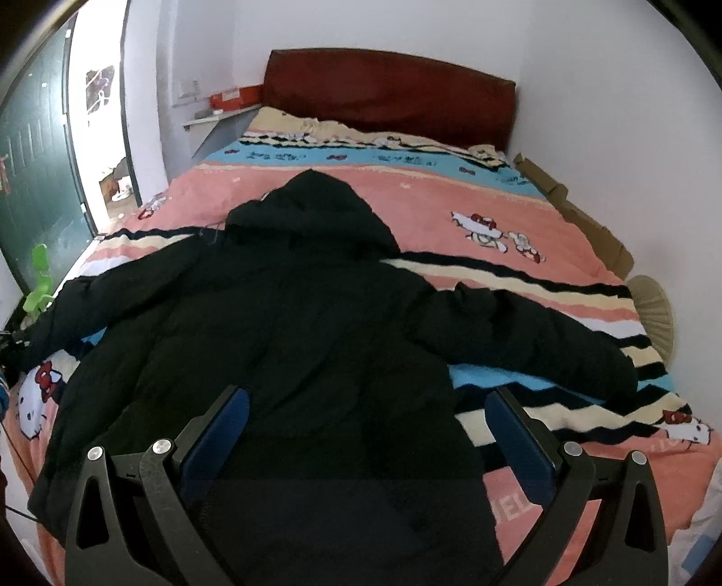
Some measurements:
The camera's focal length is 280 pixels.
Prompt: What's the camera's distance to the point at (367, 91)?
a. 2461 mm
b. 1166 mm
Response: b. 1166 mm

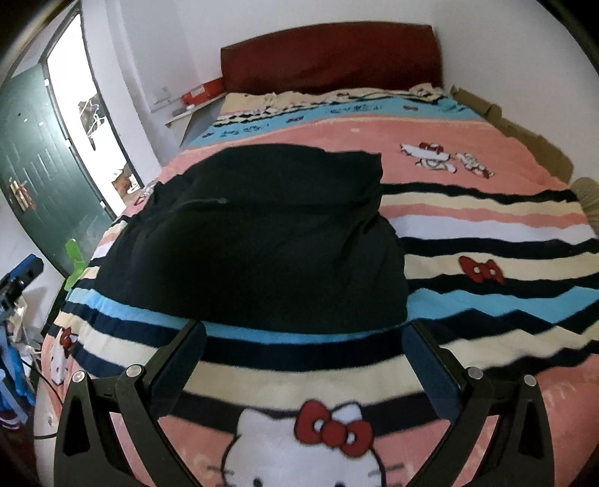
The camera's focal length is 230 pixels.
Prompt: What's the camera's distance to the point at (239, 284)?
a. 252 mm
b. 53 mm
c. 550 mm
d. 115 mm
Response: a. 252 mm

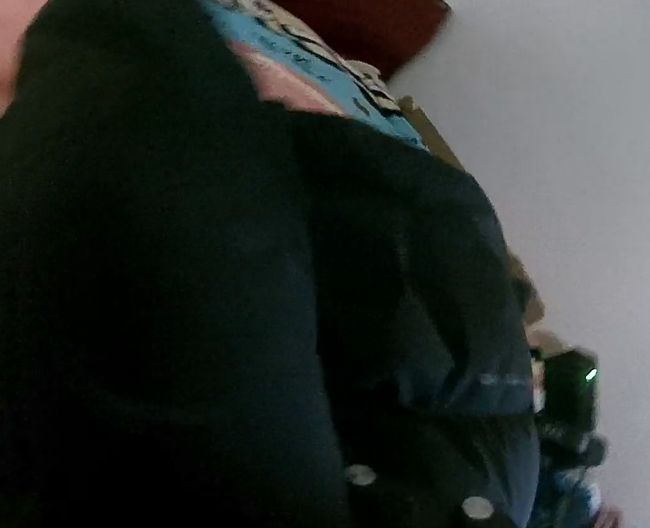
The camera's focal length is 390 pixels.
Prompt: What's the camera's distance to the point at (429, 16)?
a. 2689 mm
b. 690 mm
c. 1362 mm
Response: c. 1362 mm

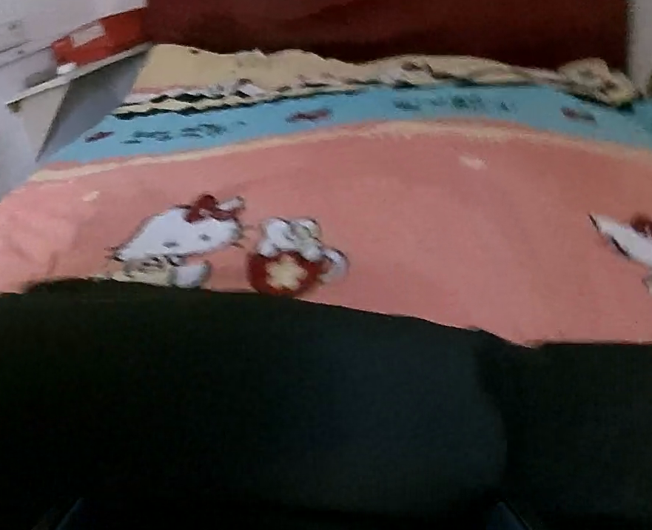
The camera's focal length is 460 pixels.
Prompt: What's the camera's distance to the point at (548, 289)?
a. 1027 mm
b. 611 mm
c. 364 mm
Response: c. 364 mm

